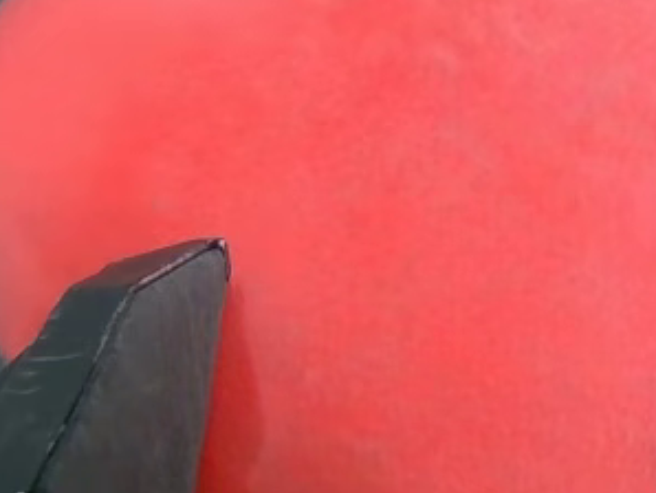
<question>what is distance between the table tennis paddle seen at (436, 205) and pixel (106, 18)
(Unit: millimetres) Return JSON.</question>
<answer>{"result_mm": 62}</answer>
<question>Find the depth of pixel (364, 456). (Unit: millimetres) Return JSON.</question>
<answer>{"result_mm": 96}</answer>
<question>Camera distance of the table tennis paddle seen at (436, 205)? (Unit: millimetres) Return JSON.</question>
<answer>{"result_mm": 115}</answer>
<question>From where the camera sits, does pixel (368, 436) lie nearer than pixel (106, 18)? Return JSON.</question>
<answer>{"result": true}</answer>
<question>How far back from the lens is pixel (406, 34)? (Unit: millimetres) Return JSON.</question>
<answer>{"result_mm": 135}</answer>
